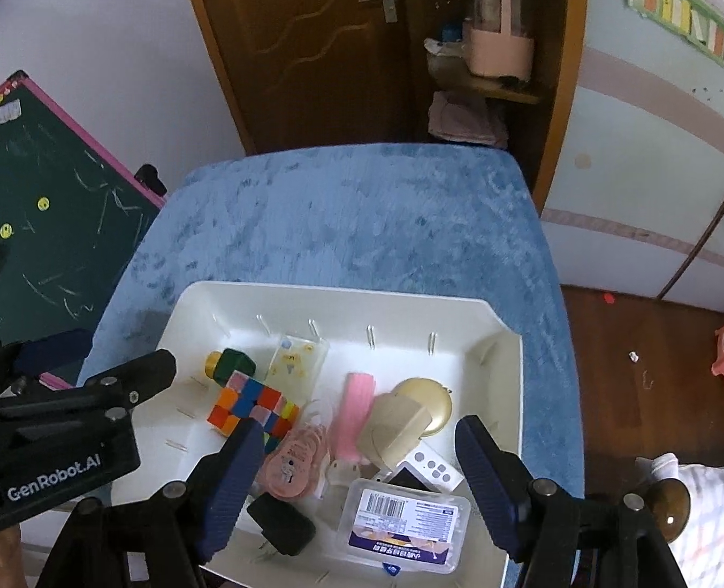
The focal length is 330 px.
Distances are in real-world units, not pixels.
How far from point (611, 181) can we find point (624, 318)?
0.599 meters

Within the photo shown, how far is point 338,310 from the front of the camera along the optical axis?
29.4 centimetres

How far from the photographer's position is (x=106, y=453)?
0.223 ft

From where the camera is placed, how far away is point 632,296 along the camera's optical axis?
41.61 inches

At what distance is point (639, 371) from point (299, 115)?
176.6 centimetres

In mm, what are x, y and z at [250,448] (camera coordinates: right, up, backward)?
(-35, -46, -89)

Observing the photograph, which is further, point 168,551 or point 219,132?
point 219,132

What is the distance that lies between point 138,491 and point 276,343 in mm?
216

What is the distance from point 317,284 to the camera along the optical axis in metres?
0.389

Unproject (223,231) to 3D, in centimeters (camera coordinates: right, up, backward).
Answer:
(-21.4, 10.2, -47.8)

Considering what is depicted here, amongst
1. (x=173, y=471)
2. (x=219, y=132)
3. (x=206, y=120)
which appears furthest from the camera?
(x=219, y=132)

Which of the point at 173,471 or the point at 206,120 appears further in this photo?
the point at 206,120

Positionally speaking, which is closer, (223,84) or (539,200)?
(539,200)

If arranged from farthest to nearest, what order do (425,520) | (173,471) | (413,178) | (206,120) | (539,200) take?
(206,120) > (539,200) > (413,178) > (173,471) > (425,520)

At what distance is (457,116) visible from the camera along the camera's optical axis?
1004 mm

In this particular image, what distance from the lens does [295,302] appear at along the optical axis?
29.7 cm

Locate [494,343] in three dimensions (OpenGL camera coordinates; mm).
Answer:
(118, -42, -275)

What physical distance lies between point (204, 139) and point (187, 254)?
104.7cm

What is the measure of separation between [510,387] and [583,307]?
1.112 metres

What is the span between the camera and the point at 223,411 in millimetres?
252

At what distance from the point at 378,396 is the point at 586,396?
3.142 feet

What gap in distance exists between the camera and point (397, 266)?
0.392 m

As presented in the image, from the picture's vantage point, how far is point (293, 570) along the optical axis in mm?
195
